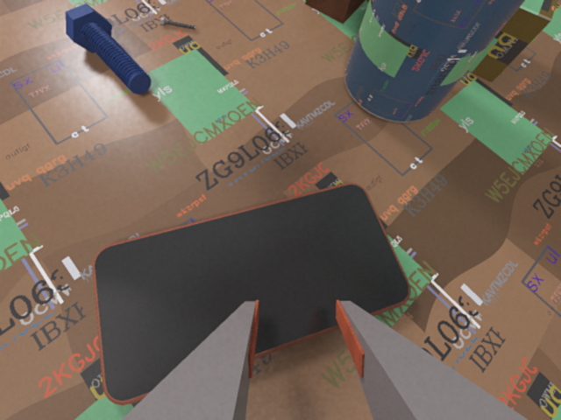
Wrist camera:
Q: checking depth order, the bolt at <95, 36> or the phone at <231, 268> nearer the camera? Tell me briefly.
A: Looks like the phone.
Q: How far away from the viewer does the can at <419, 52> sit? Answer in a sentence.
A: I'd say 6.2 inches.
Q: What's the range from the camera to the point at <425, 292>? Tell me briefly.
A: 6.5 inches from the camera.
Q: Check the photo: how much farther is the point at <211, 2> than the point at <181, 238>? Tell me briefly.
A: 3.4 inches, approximately.
